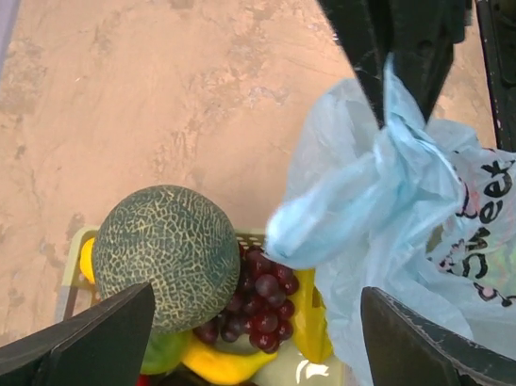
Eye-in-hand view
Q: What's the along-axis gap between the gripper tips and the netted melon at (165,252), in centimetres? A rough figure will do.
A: 10
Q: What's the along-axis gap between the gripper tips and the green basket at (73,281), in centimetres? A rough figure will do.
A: 15
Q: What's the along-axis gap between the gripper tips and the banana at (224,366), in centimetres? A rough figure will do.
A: 9
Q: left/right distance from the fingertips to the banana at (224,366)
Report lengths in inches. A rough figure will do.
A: left: 2
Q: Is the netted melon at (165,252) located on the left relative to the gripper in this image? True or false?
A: True
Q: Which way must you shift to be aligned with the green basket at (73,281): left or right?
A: left
